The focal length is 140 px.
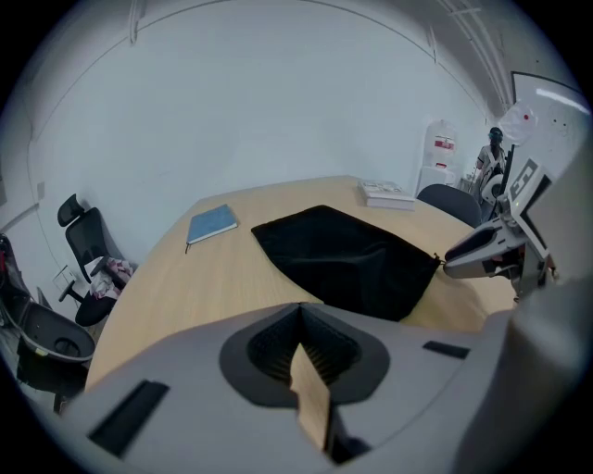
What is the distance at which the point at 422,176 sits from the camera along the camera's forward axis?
3.530ft

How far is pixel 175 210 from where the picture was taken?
72.2 cm

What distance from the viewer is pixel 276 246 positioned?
0.913 feet

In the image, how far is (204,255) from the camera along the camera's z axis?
0.276m

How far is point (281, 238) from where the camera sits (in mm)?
302

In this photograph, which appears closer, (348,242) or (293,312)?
(293,312)

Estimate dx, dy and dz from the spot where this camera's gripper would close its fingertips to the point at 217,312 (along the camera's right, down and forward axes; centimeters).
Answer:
(-11.9, 5.3, 5.7)

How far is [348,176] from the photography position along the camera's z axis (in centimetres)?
86.8

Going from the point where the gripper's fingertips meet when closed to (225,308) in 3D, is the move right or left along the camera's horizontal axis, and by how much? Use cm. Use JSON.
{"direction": "left", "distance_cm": 10.8}

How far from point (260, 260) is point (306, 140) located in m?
0.803

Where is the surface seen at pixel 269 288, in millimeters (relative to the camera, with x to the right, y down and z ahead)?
(-41, 78, 200)

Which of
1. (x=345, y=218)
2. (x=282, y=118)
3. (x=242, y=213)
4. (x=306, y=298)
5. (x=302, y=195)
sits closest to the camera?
(x=306, y=298)

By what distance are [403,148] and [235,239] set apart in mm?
1442

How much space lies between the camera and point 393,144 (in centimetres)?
87.8

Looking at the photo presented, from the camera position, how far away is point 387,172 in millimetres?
1002

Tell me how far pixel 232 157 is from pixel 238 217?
0.490 metres

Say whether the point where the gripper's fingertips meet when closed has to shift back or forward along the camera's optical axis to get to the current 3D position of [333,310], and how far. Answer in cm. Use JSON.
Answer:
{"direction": "back", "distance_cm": 2.3}

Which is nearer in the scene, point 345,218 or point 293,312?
point 293,312

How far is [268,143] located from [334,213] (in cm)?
62.5

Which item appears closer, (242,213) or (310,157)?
(242,213)

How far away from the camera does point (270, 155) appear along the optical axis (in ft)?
2.430

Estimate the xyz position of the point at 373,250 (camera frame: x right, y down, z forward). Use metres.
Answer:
(0.145, 0.026, 0.244)

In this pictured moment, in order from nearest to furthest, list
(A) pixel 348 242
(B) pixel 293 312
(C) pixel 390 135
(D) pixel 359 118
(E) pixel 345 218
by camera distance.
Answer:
1. (B) pixel 293 312
2. (A) pixel 348 242
3. (E) pixel 345 218
4. (D) pixel 359 118
5. (C) pixel 390 135

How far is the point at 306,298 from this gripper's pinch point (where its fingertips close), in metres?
0.078

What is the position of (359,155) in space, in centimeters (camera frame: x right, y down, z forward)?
(44.5, -58.3, 86.9)

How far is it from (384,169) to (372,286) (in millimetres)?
1183

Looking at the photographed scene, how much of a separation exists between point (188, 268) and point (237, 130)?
754 mm
